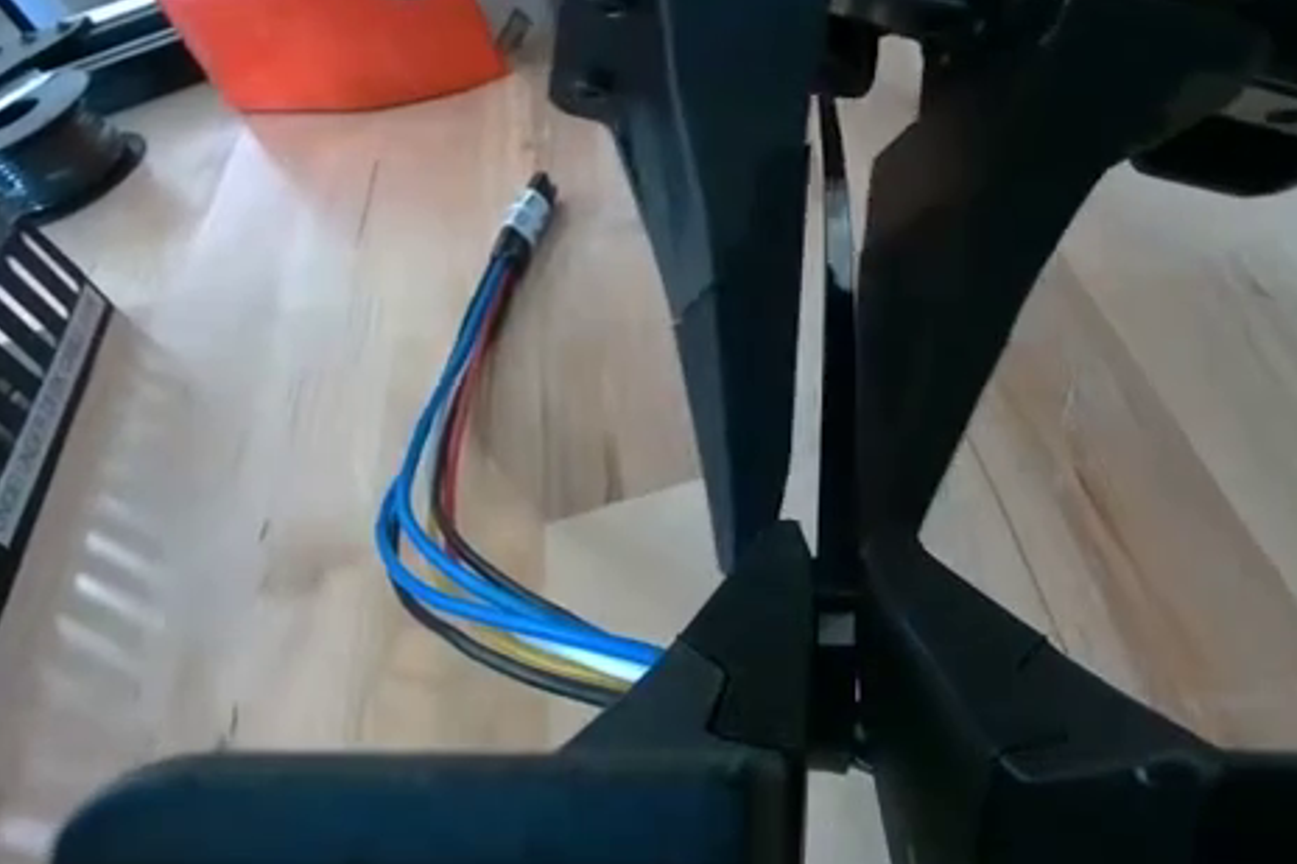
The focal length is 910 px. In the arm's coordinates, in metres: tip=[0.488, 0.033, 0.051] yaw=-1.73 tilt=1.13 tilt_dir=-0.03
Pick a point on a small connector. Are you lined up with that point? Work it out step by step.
Small connector: pixel (524, 216)
Going straight down, the gripper lands at: (905, 753)
Offset right in the picture: about -0.092 m
Offset up in the picture: about 0.169 m
Picture right, in the arm's axes = (cos(yaw), sin(yaw)) = (cos(-1.73), sin(-1.73)) = (-0.159, -0.987)
Picture up, in the arm's axes = (-sin(yaw), cos(yaw)) = (0.987, -0.159)
Move = offset right * picture right + offset up * picture up = -0.092 * (-0.159, -0.987) + 0.169 * (0.987, -0.159) = (0.181, 0.064) m
New position = tip + move = (0.488, 0.033) + (0.181, 0.064) = (0.669, 0.097) m
Distance to move = sqrt(0.181^2 + 0.064^2) = 0.192 m
Lined up (within 0.02 m)? 0.192 >= 0.02, so no
